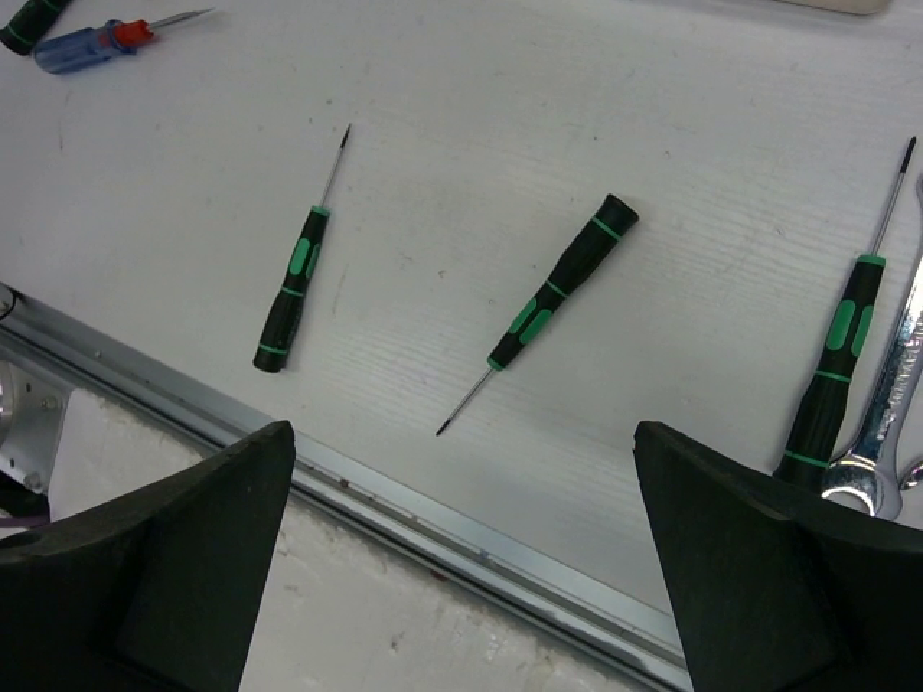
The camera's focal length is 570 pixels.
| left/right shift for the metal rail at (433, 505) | left by 16 millimeters |
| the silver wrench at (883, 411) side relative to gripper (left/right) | right |
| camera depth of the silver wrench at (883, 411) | 225 millimeters |
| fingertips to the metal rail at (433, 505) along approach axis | 57 millimeters |
